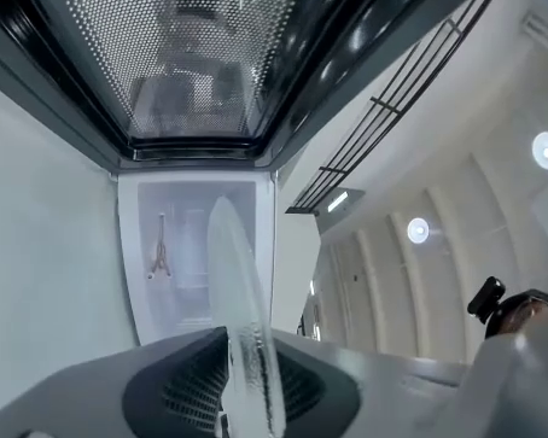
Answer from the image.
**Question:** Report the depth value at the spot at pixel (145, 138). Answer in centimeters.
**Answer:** Approximately 16.9 cm

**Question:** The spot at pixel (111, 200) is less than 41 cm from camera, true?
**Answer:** Yep

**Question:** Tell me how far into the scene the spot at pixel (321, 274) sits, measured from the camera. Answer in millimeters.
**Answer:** Approximately 5731 mm

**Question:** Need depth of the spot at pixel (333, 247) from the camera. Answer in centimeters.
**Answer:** Approximately 567.1 cm

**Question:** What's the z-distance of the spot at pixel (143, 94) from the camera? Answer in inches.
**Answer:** Approximately 4.5 in

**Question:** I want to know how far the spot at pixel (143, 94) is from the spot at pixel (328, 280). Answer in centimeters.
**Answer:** Approximately 617.8 cm

